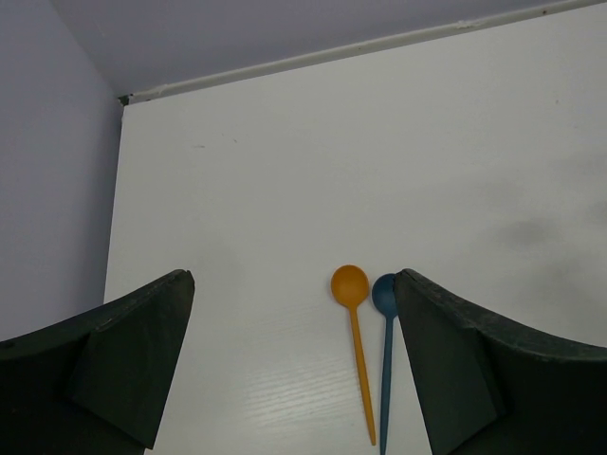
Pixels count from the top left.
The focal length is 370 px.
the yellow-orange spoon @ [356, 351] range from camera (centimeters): 38
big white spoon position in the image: not in view
